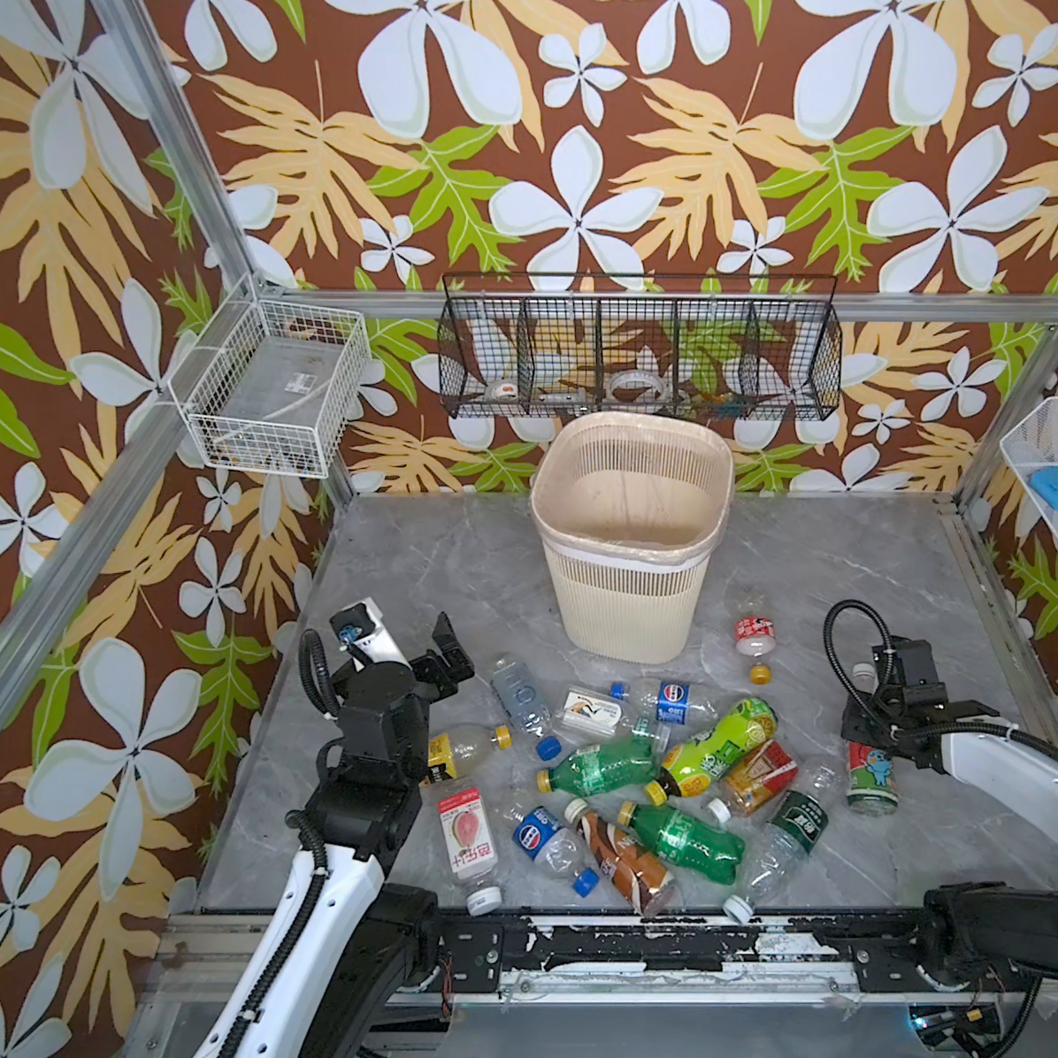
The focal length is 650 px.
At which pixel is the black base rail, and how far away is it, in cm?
(516, 955), 76.4 cm
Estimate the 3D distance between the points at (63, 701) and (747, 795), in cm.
74.7
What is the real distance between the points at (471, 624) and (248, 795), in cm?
38.4
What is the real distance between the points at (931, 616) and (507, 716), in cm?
69.9
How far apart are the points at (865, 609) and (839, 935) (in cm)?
39.2
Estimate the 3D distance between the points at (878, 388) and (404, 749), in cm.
91.5
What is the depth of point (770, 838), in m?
0.793
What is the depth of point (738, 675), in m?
0.987
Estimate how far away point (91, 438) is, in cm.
65.9
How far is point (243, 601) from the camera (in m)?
0.943
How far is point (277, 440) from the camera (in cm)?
78.4
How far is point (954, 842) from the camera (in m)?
0.844
